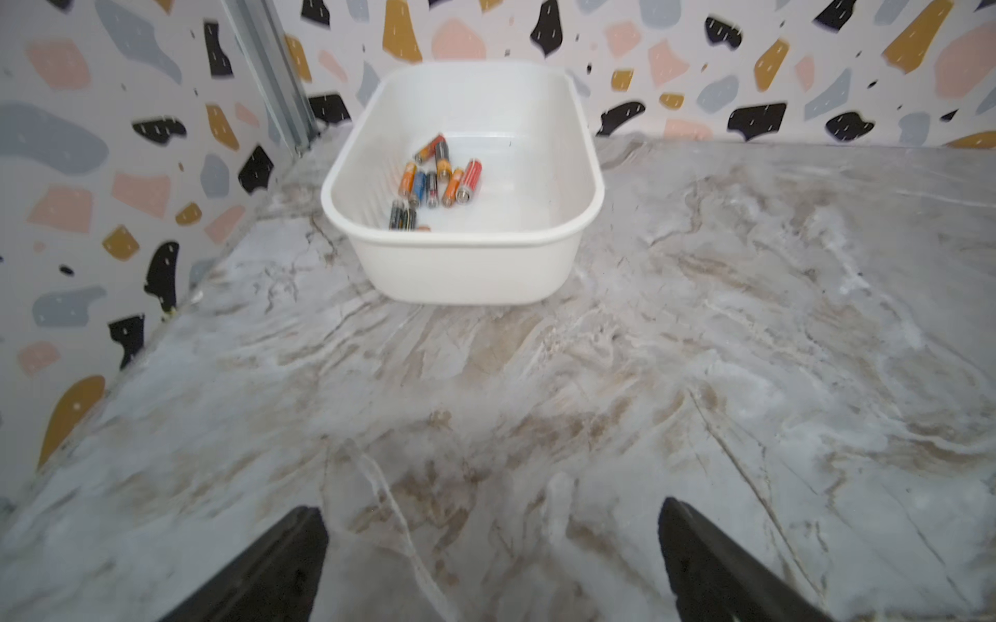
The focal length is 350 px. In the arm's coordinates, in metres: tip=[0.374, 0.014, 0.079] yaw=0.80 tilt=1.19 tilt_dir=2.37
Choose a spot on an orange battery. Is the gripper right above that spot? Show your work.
Orange battery: pixel (458, 173)
Going straight down, the gripper lands at: (493, 567)
Offset right in the picture: about -0.029 m
Offset up in the picture: about 0.274 m
Picture right, in the arm's axes = (cos(yaw), sin(yaw)) = (cos(0.80), sin(0.80)) = (0.697, 0.717)
Picture up, in the arm's axes = (-sin(yaw), cos(yaw)) = (-0.717, 0.697)
Move = offset right * picture right + offset up * picture up = -0.029 * (0.697, 0.717) + 0.274 * (-0.717, 0.697) = (-0.217, 0.170) m
Target = tip + move = (0.374, 0.014) + (-0.217, 0.170) = (0.157, 0.184) m
Length of the move = sqrt((-0.217)^2 + 0.170^2) = 0.276 m
Lined up (within 0.02 m)? 0.276 >= 0.02, so no
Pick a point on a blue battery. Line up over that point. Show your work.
Blue battery: pixel (416, 197)
Going straight down, the gripper lands at: (493, 567)
Offset right in the picture: about -0.063 m
Offset up in the picture: about 0.246 m
Picture right, in the arm's axes = (cos(yaw), sin(yaw)) = (cos(0.80), sin(0.80)) = (0.697, 0.717)
Picture up, in the arm's axes = (-sin(yaw), cos(yaw)) = (-0.717, 0.697)
Move = offset right * picture right + offset up * picture up = -0.063 * (0.697, 0.717) + 0.246 * (-0.717, 0.697) = (-0.220, 0.126) m
Target = tip + move = (0.374, 0.014) + (-0.220, 0.126) = (0.154, 0.140) m
Length of the move = sqrt((-0.220)^2 + 0.126^2) = 0.254 m
Lined up to begin with (within 0.02 m)? 0.254 >= 0.02, so no
